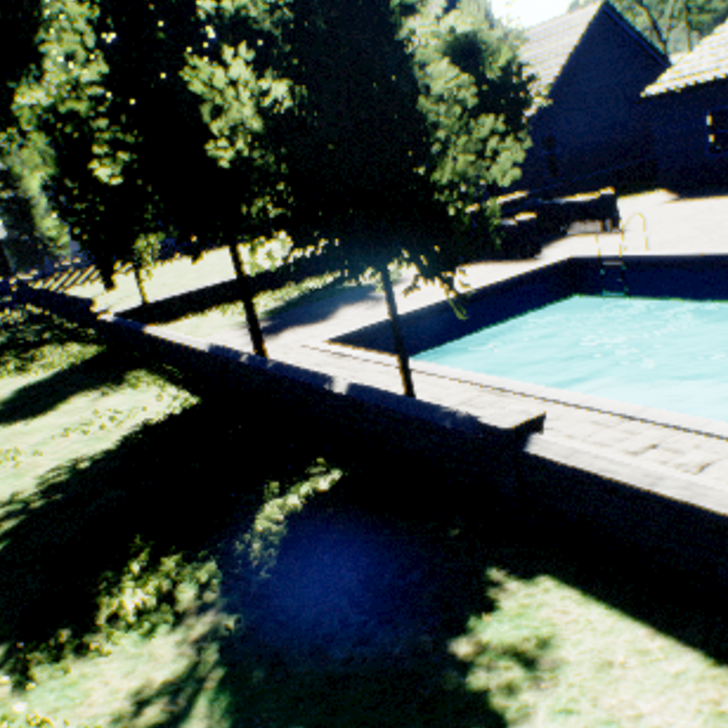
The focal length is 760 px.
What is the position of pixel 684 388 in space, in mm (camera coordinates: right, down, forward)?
(6436, 555, 15363)

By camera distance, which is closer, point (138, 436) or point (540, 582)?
point (540, 582)

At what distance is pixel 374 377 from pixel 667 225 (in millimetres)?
12314

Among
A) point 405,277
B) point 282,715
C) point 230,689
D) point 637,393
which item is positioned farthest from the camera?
point 405,277

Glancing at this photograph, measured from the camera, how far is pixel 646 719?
4.37 m

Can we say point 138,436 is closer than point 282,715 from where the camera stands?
No

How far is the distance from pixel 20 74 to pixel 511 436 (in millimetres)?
44895

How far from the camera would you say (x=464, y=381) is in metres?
11.5

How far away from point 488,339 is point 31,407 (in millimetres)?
10858

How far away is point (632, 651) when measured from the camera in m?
4.97

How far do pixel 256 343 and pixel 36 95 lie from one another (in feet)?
33.9

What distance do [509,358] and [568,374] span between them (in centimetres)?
151

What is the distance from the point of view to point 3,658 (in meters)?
6.61

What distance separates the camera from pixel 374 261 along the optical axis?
10506 mm

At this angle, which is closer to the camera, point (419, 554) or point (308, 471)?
point (419, 554)

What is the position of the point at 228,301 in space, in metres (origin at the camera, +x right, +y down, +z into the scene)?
(-4.70, -2.07, 26.16)

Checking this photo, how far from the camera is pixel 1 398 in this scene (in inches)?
739

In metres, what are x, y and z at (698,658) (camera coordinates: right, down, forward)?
(2.15, 1.91, 4.78)

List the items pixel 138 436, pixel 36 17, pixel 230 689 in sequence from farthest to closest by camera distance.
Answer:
pixel 36 17, pixel 138 436, pixel 230 689

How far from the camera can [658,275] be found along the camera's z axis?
17666 mm

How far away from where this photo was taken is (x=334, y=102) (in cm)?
865

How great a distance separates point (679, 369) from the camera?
1675cm

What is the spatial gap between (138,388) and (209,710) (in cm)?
1178
